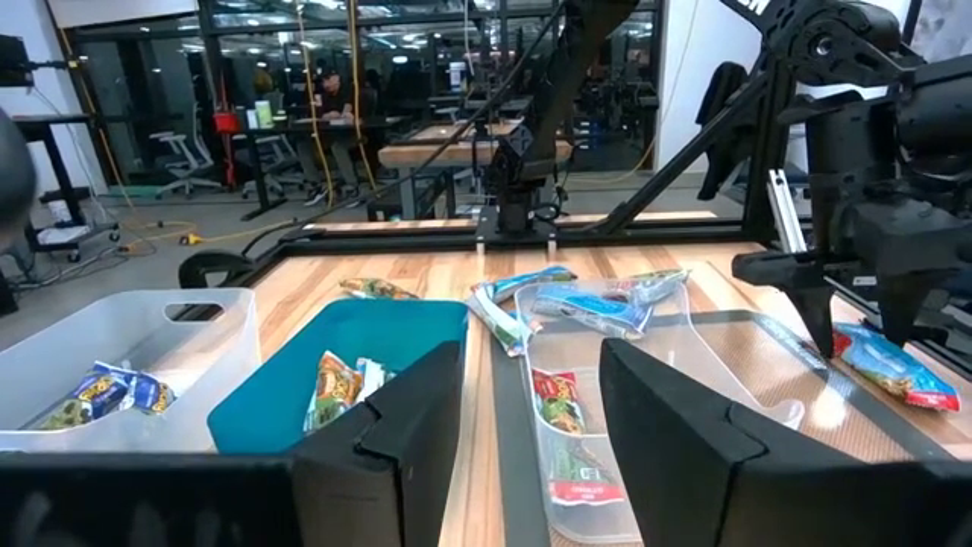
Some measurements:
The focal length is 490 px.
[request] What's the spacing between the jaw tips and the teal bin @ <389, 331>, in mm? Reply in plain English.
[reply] Measured at the fingertips, my distance to the teal bin @ <389, 331> is 347 millimetres.
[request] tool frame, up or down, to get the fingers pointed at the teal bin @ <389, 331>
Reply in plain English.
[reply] In the gripper's own frame, the vertical direction toward the teal bin @ <389, 331> is down.
